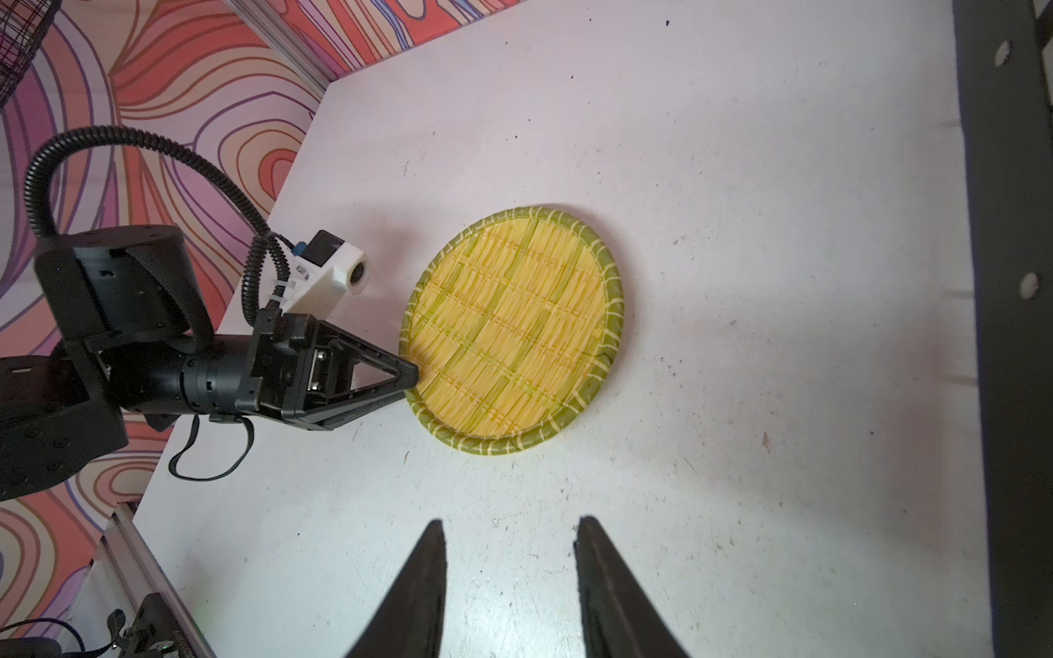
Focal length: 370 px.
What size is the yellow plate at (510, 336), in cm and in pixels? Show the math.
Actual size ~ 17.8 cm
Edges: (449, 444), (573, 217)
Size in pixels = sqrt((573 - 449)**2 + (444 - 217)**2) = 259 px
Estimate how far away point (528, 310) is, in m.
0.284
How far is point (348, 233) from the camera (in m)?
0.458
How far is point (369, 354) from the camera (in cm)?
27.8
